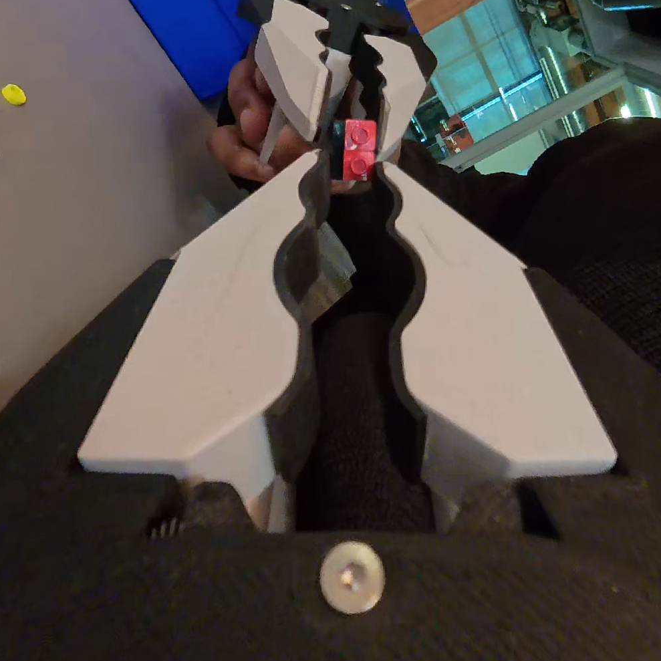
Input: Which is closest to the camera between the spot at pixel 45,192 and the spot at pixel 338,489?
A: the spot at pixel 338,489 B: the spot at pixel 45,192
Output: B: the spot at pixel 45,192
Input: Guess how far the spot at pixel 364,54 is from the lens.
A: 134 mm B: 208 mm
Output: B: 208 mm
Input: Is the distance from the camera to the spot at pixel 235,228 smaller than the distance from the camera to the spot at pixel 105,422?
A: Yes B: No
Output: B: No
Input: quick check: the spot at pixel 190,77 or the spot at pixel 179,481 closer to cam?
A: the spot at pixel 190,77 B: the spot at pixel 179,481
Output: B: the spot at pixel 179,481
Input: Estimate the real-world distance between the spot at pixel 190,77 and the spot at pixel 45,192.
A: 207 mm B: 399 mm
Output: A: 207 mm
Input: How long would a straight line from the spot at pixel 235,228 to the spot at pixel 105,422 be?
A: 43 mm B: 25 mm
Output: A: 43 mm
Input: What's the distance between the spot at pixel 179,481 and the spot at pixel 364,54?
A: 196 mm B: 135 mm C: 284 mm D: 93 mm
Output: A: 196 mm
